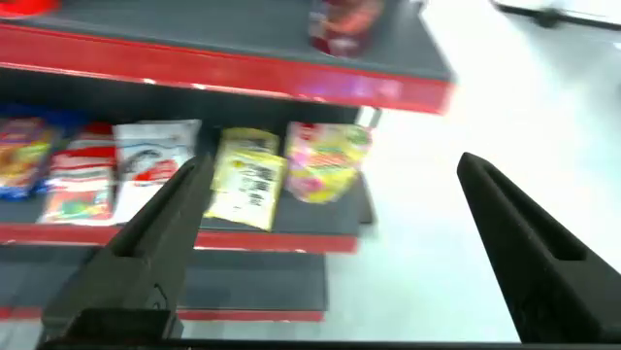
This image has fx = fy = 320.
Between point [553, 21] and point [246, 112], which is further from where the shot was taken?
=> point [553, 21]
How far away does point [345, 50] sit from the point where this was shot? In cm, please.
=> 34.1 cm
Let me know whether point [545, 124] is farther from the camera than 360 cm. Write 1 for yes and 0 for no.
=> 0
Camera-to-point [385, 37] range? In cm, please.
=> 39.6 cm
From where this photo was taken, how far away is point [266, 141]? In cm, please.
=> 80.6 cm
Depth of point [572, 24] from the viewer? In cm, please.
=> 293.4 cm
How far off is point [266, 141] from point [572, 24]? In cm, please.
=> 351.6 cm
